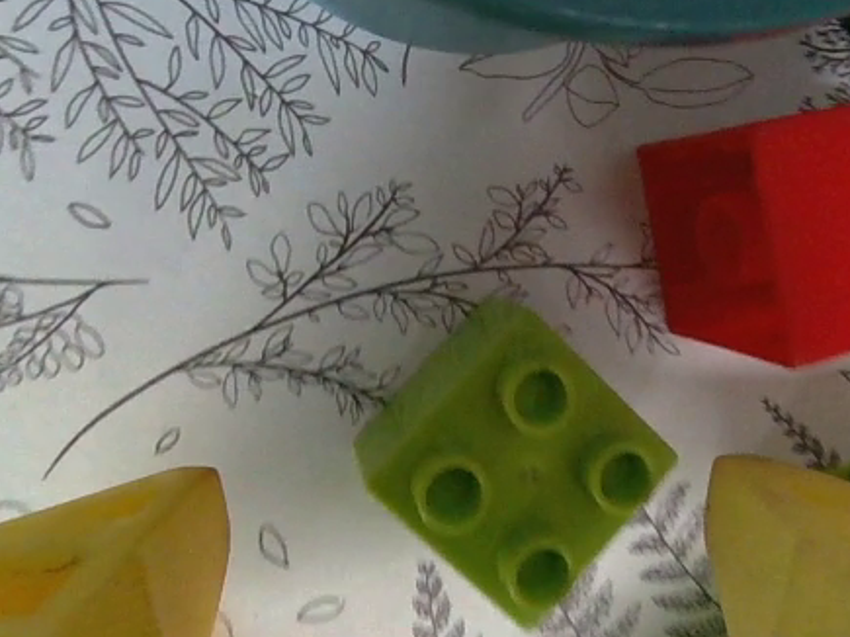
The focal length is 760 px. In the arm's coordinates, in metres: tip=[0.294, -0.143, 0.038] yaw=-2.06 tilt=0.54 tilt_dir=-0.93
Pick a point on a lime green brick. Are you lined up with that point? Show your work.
Lime green brick: pixel (509, 456)
Spot straight below the gripper: (466, 500)
Offset right in the picture ≈ 0.005 m
Offset up in the picture ≈ 0.005 m
Picture right, in the arm's axes = (cos(yaw), sin(yaw)) = (cos(-2.06), sin(-2.06)) = (-0.470, -0.883)
Picture up, in the arm's axes = (-sin(yaw), cos(yaw)) = (0.883, -0.470)
Move = offset right × picture right + offset up × picture up = 0.005 × (-0.470, -0.883) + 0.005 × (0.883, -0.470) = (0.002, -0.007) m
New position = tip + move = (0.294, -0.143) + (0.002, -0.007) = (0.296, -0.150) m
Distance to move = √(0.002² + (-0.007)²) = 0.007 m
Lined up (within 0.02 m)? 0.007 < 0.02, so yes
